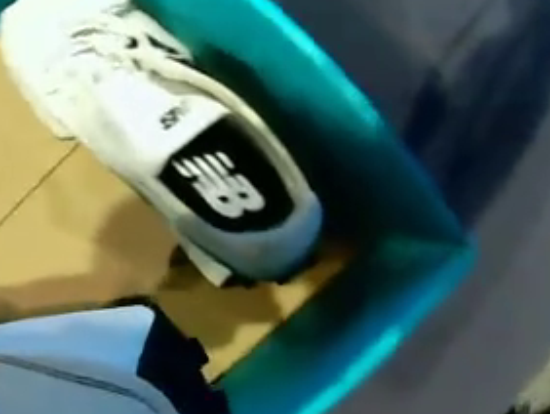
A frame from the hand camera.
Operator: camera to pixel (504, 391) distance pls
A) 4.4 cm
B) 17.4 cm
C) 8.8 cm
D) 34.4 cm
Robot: D
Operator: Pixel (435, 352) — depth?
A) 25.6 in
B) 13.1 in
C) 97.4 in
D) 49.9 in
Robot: B
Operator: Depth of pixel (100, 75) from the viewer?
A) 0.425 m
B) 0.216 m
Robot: B
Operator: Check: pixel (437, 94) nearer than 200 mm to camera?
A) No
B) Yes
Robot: A
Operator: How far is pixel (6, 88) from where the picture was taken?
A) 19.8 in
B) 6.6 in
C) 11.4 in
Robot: C
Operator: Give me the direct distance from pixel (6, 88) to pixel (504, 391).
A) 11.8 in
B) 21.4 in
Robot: B
